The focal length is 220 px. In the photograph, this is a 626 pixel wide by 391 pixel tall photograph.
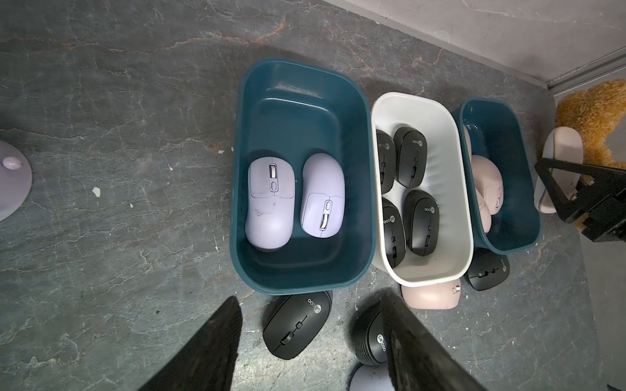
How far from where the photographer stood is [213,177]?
10.77 inches

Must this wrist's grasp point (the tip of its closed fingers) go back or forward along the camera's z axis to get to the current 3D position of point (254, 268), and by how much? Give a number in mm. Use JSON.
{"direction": "forward", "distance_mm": 157}

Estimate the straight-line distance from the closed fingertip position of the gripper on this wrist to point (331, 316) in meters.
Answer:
0.235

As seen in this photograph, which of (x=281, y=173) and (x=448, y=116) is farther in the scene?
(x=448, y=116)

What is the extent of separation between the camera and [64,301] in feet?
0.695

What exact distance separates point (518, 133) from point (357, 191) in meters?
0.360

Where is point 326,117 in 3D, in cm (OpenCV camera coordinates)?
(2.1, -9.8, 33.4)

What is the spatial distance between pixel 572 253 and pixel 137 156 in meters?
0.877

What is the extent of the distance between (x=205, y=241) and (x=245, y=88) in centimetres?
17.2

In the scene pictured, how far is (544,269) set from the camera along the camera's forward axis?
473 mm

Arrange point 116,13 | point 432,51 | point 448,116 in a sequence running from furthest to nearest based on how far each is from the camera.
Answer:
point 432,51, point 448,116, point 116,13

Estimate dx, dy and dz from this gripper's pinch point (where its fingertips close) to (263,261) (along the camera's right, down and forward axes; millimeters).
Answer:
(-61, 36, 178)

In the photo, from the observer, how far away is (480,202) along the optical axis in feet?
1.218

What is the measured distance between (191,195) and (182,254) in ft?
0.207

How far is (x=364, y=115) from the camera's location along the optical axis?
0.288 meters

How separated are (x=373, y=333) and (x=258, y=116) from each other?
308 millimetres

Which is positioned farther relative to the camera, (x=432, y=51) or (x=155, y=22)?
(x=432, y=51)

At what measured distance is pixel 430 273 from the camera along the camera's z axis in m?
0.306

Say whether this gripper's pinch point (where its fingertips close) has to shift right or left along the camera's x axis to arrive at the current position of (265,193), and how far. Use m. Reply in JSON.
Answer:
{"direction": "left", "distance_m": 0.054}

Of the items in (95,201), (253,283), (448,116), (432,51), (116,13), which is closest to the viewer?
(253,283)

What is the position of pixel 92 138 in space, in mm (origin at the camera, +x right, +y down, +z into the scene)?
(-239, -49, 238)

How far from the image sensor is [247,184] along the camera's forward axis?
0.271 m

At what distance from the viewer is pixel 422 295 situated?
32.1cm

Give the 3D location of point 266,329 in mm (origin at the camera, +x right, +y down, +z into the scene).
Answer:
(-53, 155, 254)

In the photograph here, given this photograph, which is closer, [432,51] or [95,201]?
[95,201]

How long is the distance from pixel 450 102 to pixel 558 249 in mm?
413

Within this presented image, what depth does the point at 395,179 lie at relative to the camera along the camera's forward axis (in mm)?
356
